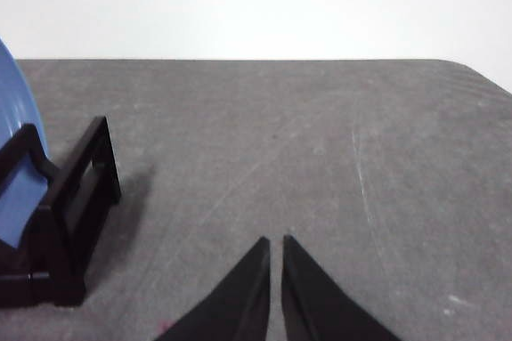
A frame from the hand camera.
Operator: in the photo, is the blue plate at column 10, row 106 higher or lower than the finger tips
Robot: higher
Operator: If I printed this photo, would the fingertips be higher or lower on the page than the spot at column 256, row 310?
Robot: higher
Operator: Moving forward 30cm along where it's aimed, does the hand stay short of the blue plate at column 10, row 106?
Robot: nope
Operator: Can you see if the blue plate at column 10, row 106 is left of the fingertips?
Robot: yep
